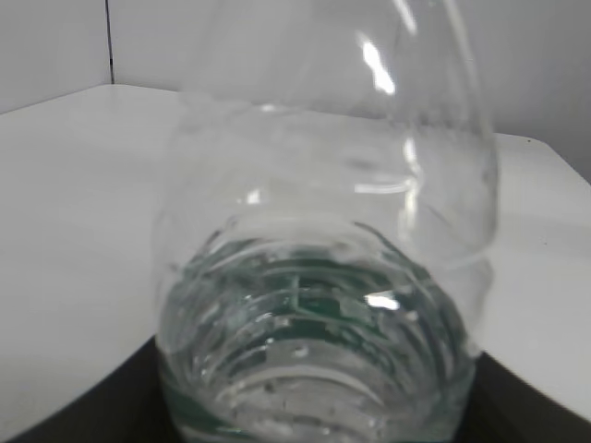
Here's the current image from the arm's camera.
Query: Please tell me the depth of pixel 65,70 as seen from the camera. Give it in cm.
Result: Pixel 65,70 has a depth from the camera of 54.1 cm.
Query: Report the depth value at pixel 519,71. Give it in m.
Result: The camera sees pixel 519,71 at a depth of 0.483 m.
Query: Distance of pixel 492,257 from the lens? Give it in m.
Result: Along the camera's viewing axis, pixel 492,257 is 0.287 m out.
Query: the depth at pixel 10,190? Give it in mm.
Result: Relative to the camera, pixel 10,190 sits at a depth of 316 mm.
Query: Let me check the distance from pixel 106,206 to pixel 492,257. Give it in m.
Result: The real-world distance between pixel 106,206 and pixel 492,257 is approximately 0.254 m.
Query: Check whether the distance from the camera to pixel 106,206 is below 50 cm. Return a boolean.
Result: True
